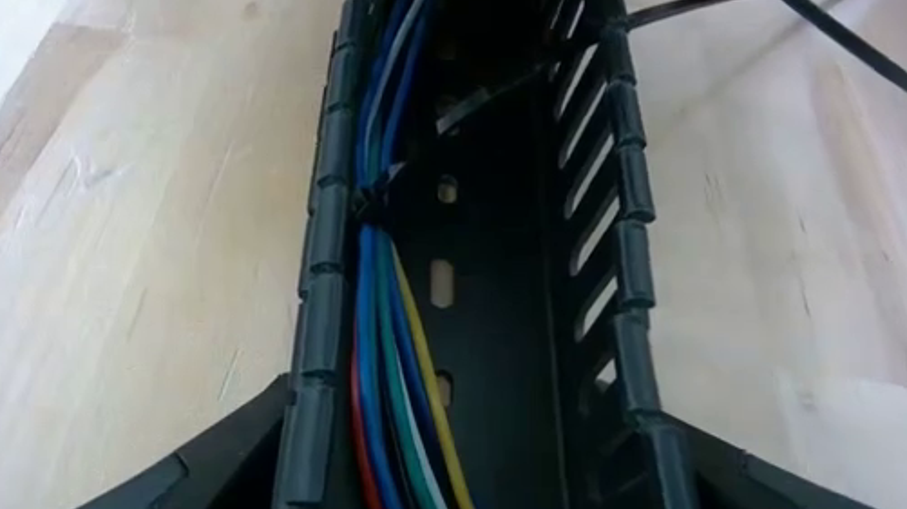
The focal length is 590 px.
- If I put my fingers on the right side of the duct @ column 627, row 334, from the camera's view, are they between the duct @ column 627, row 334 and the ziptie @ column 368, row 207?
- no
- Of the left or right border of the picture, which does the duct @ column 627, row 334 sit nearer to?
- right
